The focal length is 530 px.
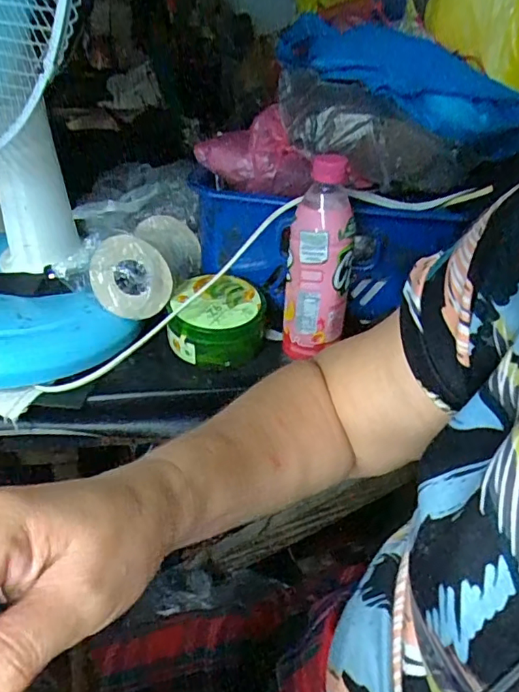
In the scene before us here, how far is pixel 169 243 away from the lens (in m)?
0.603

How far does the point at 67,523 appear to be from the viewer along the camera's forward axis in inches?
6.83

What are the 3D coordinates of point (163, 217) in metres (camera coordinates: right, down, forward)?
(-0.112, -0.149, 0.619)

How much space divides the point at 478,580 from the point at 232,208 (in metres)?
0.431

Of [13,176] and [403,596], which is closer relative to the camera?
[403,596]

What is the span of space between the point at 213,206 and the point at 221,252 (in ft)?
0.174

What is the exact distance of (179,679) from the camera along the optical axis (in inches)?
16.02

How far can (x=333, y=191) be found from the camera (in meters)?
0.481

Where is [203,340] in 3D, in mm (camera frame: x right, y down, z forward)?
(-57, -6, 543)

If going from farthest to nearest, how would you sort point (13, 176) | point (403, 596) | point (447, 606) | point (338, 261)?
1. point (13, 176)
2. point (338, 261)
3. point (403, 596)
4. point (447, 606)

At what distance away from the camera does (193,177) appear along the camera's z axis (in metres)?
0.626

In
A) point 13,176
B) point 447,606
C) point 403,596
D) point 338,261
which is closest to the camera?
point 447,606

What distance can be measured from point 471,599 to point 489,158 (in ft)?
1.505

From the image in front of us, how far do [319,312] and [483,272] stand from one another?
0.288 meters

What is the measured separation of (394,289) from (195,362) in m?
0.236

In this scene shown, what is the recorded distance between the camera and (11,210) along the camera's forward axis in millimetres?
574

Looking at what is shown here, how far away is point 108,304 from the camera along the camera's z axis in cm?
56.5

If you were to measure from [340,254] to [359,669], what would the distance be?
1.102 ft

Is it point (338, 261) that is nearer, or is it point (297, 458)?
point (297, 458)

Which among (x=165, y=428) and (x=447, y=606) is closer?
(x=447, y=606)

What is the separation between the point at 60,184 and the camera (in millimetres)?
592

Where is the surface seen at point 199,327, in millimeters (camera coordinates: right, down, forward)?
(-60, -19, 535)

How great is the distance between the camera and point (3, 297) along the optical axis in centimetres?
55.7
